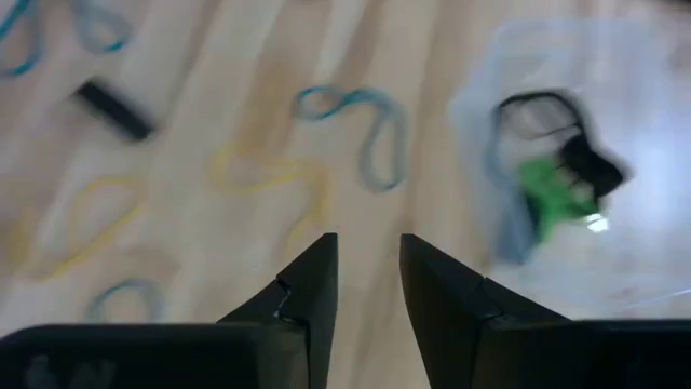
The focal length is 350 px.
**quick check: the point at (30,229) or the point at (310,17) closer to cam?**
The point at (30,229) is the nearer one.

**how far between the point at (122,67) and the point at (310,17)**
It's about 0.154 metres.

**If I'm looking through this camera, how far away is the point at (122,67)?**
Depth: 0.258 metres.

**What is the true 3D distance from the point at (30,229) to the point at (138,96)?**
Somewhere around 0.111 metres.

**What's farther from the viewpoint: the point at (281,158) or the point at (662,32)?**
The point at (662,32) lies farther out.

